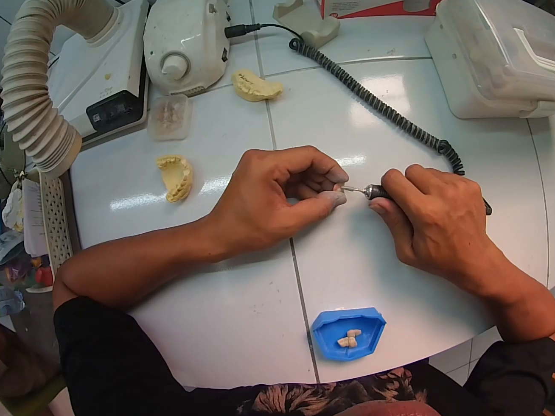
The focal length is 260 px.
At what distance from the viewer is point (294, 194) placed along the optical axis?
0.273 meters

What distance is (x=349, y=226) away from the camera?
11.04 inches

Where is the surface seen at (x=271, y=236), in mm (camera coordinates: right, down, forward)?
(-6, 25, 227)

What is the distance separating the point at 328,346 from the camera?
27.4 centimetres

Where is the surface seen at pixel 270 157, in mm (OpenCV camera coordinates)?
(-6, -42, 214)

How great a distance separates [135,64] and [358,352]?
1.493ft

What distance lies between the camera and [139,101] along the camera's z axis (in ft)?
0.905

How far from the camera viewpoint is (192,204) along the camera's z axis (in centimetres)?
30.2

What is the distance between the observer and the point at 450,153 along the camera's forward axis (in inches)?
10.15

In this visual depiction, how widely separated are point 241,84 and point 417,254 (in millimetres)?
266

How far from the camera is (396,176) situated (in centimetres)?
22.2

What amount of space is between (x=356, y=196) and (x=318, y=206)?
0.066 m

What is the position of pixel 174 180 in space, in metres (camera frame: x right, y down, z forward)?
(-0.125, -0.031, 0.295)

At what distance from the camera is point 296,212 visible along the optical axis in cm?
23.1

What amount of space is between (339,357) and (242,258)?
16.7cm

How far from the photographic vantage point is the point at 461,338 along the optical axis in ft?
0.861

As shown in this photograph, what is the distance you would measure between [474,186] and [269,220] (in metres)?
0.202
